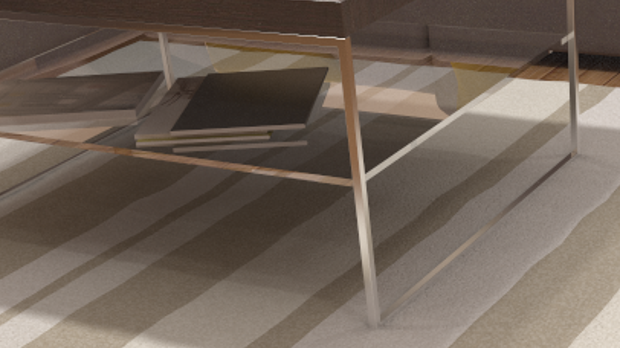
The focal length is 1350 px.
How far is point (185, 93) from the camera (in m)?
2.537
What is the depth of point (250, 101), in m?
2.517
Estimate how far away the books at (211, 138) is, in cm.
253.5
